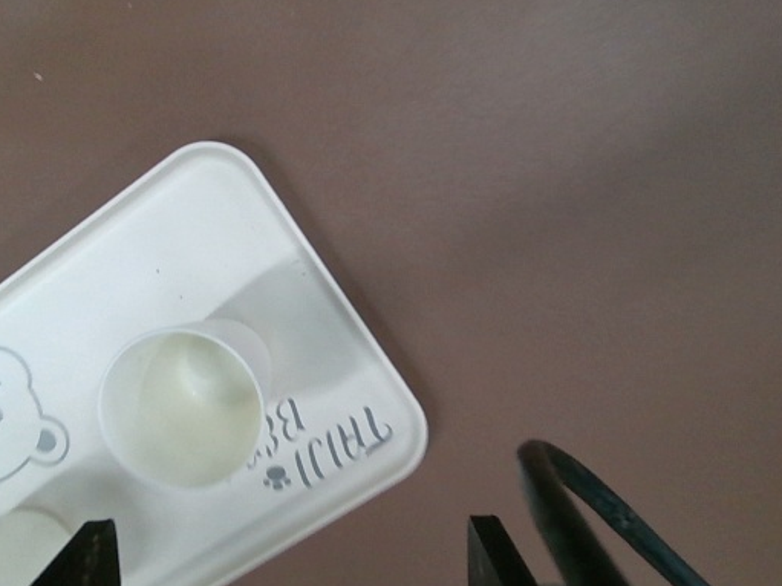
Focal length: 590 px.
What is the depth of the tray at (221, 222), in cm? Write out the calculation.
Physical size ≈ 22.4 cm
Edge pixels: (20, 270), (246, 571)
Size in the image = sqrt((246 - 20)^2 + (571 - 270)^2) = 376 px
Depth = focal length * physical size / size in the image = 590 * 22.4 / 376 = 35.1 cm
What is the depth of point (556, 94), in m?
0.309
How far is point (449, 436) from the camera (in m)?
0.342
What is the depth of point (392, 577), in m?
0.359
